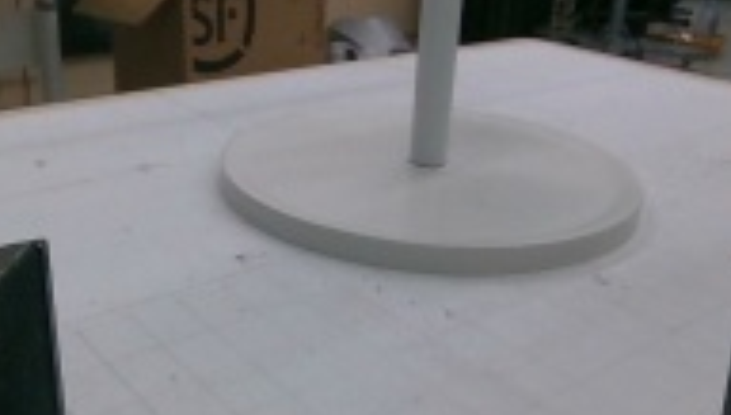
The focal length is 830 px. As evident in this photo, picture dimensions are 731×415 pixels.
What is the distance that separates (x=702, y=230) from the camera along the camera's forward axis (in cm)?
39.5

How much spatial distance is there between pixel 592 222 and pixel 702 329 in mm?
73

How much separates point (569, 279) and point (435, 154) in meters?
0.11

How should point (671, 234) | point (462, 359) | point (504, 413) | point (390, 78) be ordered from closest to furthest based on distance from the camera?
point (504, 413) < point (462, 359) < point (671, 234) < point (390, 78)

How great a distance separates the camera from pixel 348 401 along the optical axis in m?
0.24

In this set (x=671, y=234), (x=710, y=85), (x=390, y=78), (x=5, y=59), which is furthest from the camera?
(x=5, y=59)

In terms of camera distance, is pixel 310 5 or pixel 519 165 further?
pixel 310 5

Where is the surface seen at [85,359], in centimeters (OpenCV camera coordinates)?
(-8.8, 4.8, 25.2)

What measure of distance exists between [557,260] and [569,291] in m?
0.02

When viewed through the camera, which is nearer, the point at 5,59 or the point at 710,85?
the point at 710,85

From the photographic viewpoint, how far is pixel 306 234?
341 mm

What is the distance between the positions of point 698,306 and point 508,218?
0.08m

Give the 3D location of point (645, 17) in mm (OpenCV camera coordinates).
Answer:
(1264, -863, 3876)

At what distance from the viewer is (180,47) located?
1677mm

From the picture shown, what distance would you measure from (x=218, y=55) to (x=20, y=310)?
1.72 m

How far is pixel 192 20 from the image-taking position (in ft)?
5.49

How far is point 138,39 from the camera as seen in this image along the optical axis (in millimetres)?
1756

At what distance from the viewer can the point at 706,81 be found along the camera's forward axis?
716 mm

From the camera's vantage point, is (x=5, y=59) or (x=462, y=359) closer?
(x=462, y=359)

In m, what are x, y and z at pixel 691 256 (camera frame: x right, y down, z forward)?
(0.140, 0.022, 0.365)

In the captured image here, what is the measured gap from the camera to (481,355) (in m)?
0.27

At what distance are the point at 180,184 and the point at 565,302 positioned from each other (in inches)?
7.57

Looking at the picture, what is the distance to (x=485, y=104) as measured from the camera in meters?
0.59
